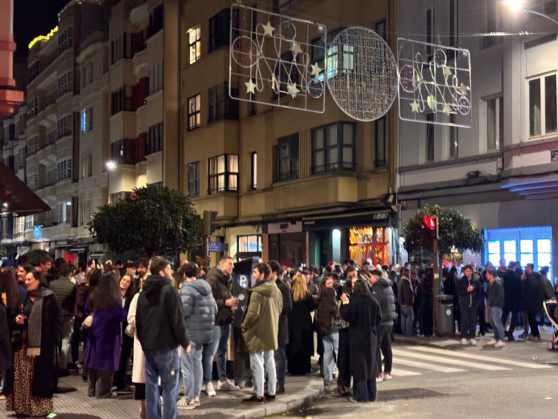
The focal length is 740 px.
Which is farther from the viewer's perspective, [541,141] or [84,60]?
[84,60]

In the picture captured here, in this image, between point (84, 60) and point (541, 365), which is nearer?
point (541, 365)

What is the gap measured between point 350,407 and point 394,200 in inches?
666

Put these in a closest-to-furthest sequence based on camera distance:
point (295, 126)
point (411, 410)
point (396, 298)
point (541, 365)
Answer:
point (411, 410) < point (541, 365) < point (396, 298) < point (295, 126)

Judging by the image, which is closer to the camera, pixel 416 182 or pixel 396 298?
pixel 396 298

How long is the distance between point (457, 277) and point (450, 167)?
7.07 meters

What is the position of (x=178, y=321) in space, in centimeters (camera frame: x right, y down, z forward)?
(-109, 122, 808)

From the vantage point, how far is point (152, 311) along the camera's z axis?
26.6 feet

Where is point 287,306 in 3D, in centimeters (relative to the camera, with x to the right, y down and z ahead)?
(13, 146, 1115)

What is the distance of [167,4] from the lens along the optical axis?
4094cm

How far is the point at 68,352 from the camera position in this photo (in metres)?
12.9

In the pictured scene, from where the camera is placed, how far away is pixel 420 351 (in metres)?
16.5

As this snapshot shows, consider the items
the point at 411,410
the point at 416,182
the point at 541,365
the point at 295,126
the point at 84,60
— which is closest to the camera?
the point at 411,410

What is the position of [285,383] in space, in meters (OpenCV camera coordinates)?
(0.10, 2.77, 11.79)

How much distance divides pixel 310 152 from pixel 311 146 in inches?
10.0

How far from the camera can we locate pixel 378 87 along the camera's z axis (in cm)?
2061

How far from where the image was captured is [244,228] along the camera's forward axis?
36.9 meters

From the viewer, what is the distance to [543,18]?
68.9 feet

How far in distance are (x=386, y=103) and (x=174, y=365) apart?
44.8 feet

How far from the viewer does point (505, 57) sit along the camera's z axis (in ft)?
73.2

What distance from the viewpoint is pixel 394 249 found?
26.5 m

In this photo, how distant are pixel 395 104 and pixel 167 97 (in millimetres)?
17445

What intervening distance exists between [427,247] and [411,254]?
4.19 metres
